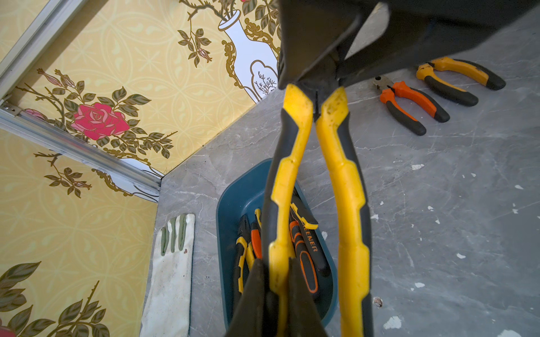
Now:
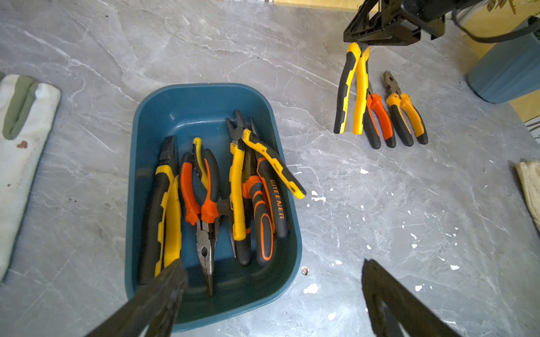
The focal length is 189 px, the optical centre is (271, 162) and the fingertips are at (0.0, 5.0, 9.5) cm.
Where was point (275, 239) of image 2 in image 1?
[317, 271]
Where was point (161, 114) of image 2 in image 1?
[232, 203]
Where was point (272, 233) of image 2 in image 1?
[312, 266]
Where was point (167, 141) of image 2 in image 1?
[241, 219]
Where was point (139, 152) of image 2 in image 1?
[223, 234]
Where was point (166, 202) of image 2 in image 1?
[243, 262]
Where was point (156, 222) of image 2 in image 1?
[237, 278]
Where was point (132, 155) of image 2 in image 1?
[217, 238]
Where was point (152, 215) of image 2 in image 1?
[234, 274]
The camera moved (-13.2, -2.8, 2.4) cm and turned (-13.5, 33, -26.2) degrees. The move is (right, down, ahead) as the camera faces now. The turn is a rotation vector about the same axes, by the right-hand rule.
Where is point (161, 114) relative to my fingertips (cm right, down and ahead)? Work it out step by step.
In image 1: (232, 203)
Lens distortion: small
With the camera's turn undone = (232, 203) rotated by (13.5, -33, 26.2) degrees = (80, 104)
Parallax in x = 80 - 161 = -81 px
Pixels from centre = 80 - 271 = -191 px
Depth = (focal length · move right - pixels from centre · move ahead) / parallax = (189 · (-13.2) - (-191) · 2.4) / (-81) = (-2494.8 - (-458.4)) / (-81) = -2036.4 / (-81) = 25.1 cm
Right of the camera ≈ -14.6 cm
Down from the camera ≈ -6.0 cm
Offset = (right, down, depth) - fingertips = (-14.6, -6.0, 25.1) - (0.0, 5.0, 9.5) = (-14.6, -11.0, 15.6) cm
Between the fingers? no
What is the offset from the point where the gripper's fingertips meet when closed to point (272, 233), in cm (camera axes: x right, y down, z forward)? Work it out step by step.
In image 1: (312, 266)
Lens distortion: small
With the camera's turn undone = (312, 266) rotated by (13.5, -33, 26.2) degrees = (162, 204)
Parallax in x = 162 - 272 = -110 px
Pixels from centre = 162 - 271 = -109 px
Depth = (focal length · move right - pixels from centre · move ahead) / parallax = (189 · (-13.2) - (-109) · 2.4) / (-110) = (-2494.8 - (-261.6)) / (-110) = -2233.2 / (-110) = 20.3 cm
Right of the camera ≈ 0.0 cm
Down from the camera ≈ 7.1 cm
Offset = (right, down, depth) - fingertips = (0.0, 7.1, 20.3) - (0.0, 5.0, 9.5) = (0.0, 2.1, 10.8) cm
Between the fingers? no
